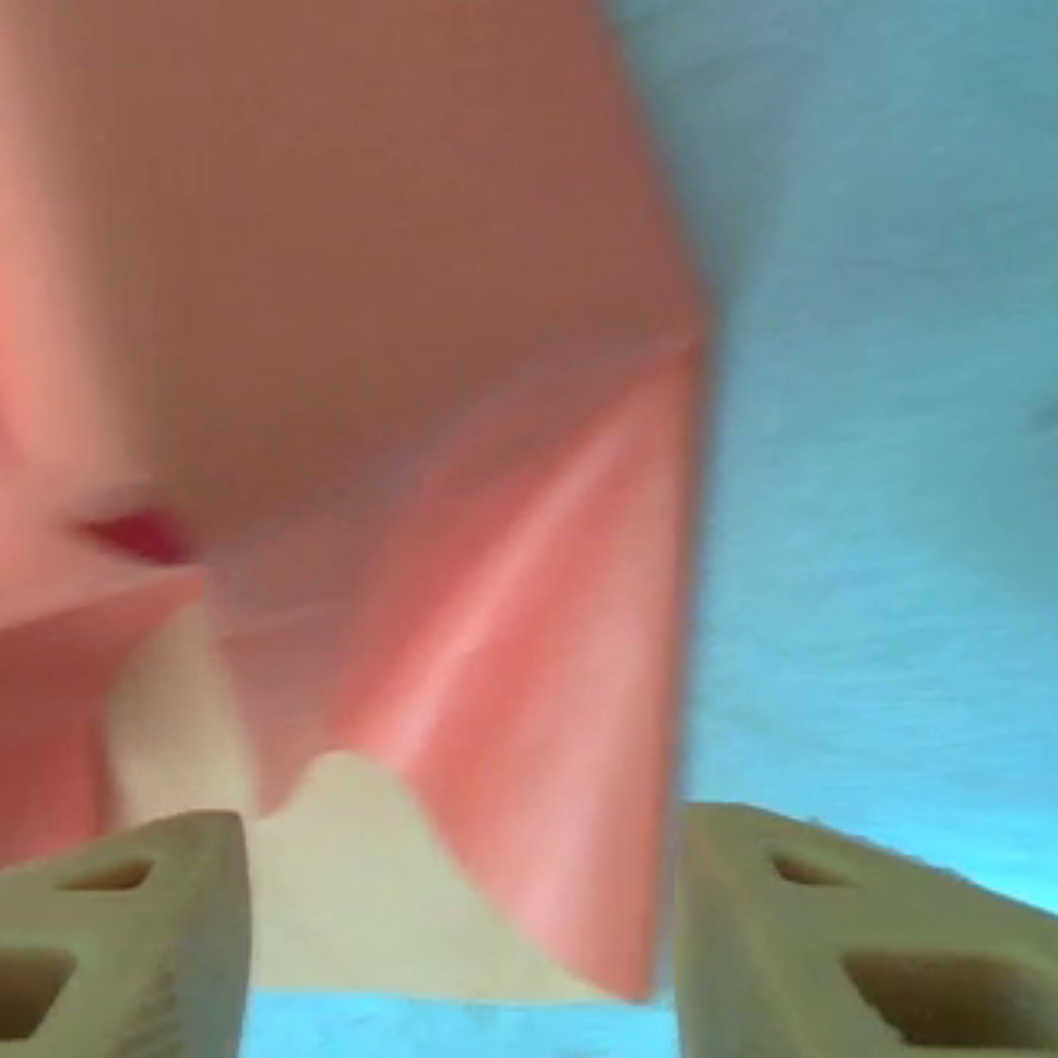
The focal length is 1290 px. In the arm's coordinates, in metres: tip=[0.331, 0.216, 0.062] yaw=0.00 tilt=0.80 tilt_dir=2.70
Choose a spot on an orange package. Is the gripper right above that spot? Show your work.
Orange package: pixel (47, 122)
Going straight down, the gripper lands at: (804, 682)
Gap right in the image ≈ -0.027 m
Gap up in the image ≈ 0.053 m
Image right, in the arm's axes = (cos(yaw), sin(yaw)) = (cos(0.00), sin(0.00)) = (1.000, 0.000)
Image up, in the arm's axes = (-sin(yaw), cos(yaw)) = (0.000, 1.000)
Move = gap right × image right + gap up × image up = -0.027 × (1.000, 0.000) + 0.053 × (0.000, 1.000) = (-0.027, 0.053) m
New position = tip + move = (0.331, 0.216) + (-0.027, 0.053) = (0.304, 0.269) m
Length of the move = √((-0.027)² + 0.053²) = 0.059 m
Lined up (within 0.02 m)? 0.059 ≥ 0.02, so no
